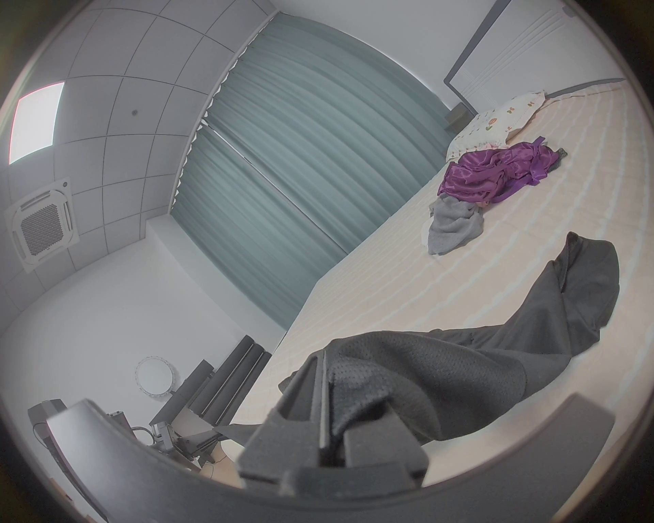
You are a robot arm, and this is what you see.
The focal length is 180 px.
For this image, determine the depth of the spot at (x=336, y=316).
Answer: 69 cm
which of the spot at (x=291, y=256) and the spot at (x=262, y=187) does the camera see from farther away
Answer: the spot at (x=291, y=256)
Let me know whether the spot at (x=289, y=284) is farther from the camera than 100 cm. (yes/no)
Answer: yes
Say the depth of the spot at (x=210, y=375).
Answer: 161 cm
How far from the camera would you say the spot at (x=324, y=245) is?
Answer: 189 cm
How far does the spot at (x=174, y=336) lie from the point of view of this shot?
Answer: 177 cm
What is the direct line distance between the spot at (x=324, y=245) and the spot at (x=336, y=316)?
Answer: 126 cm
